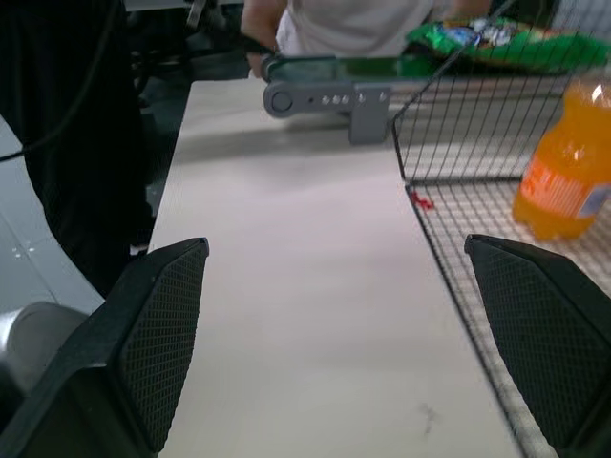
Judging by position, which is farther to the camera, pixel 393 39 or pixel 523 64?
pixel 393 39

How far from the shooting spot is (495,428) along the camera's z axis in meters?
0.197

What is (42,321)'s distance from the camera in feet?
1.060

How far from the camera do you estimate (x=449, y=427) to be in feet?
0.647

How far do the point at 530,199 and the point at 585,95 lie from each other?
0.282ft

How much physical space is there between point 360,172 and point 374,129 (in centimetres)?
6.9

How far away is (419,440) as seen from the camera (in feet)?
0.633

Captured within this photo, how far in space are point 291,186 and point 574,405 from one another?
32.2 cm

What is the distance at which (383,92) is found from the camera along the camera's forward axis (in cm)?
40.6

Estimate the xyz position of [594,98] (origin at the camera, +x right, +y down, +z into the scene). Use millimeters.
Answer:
(196, -87, 250)

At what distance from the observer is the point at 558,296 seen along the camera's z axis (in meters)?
0.068

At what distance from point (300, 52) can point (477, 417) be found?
76.5 cm

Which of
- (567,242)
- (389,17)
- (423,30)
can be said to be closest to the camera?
(567,242)

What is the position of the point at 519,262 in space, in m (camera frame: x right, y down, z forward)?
(0.047, 0.007, 0.080)

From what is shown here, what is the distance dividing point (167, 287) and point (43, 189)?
0.811m

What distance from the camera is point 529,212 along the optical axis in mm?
312

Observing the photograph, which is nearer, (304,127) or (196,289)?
(196,289)

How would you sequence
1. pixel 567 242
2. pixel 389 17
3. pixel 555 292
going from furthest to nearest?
pixel 389 17
pixel 567 242
pixel 555 292

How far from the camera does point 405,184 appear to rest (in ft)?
1.218

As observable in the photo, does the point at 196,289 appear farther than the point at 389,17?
No

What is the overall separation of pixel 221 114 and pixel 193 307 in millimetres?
459

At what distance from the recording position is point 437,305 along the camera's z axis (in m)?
0.258

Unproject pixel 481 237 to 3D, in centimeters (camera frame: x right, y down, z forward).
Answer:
(4.7, 0.2, 9.8)
